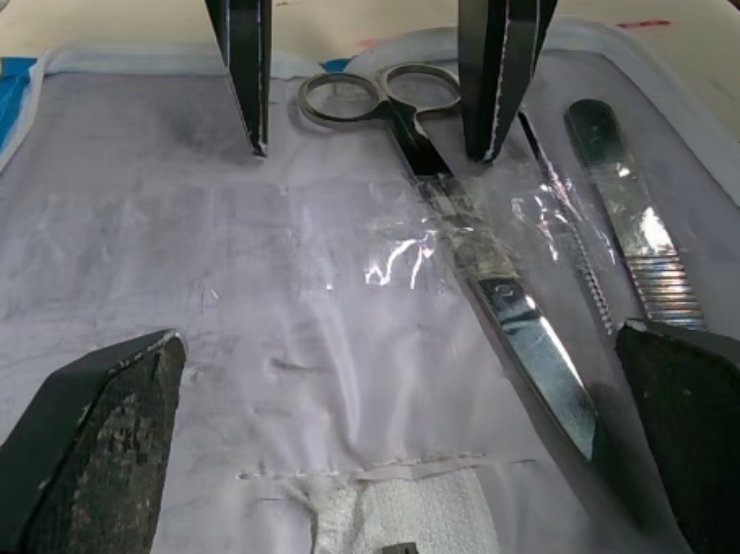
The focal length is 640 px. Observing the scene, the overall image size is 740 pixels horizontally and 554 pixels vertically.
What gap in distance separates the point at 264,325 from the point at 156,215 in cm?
3.9

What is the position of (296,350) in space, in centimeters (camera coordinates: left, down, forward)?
(1.2, 1.2, 10.6)

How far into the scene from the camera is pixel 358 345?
0.107 m

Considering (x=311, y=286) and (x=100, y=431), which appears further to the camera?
(x=311, y=286)

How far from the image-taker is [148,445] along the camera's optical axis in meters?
0.082

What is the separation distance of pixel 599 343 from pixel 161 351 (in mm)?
70

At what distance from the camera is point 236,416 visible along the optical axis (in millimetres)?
98

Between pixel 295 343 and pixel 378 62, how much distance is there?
0.100 m

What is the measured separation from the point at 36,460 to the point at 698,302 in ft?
0.343

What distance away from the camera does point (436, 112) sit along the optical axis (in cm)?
15.9

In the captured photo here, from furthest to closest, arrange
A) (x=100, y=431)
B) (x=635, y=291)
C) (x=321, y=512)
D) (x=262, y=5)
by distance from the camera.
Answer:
1. (x=262, y=5)
2. (x=635, y=291)
3. (x=321, y=512)
4. (x=100, y=431)

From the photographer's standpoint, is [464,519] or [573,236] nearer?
[464,519]

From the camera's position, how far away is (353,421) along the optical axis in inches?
3.83

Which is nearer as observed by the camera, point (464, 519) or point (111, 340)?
point (464, 519)

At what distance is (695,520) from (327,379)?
0.176 ft

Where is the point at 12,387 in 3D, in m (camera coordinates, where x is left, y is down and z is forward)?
(0.057, 0.018, 0.100)

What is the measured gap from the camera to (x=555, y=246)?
12.4 cm

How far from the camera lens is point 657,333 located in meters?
0.091

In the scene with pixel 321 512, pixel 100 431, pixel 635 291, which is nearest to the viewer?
pixel 100 431

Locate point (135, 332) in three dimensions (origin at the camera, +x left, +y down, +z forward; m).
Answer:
(0.040, 0.009, 0.108)

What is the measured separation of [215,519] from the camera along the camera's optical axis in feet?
0.283

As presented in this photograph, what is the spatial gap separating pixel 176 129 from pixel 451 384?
9.5cm

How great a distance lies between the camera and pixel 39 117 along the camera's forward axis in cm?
15.6
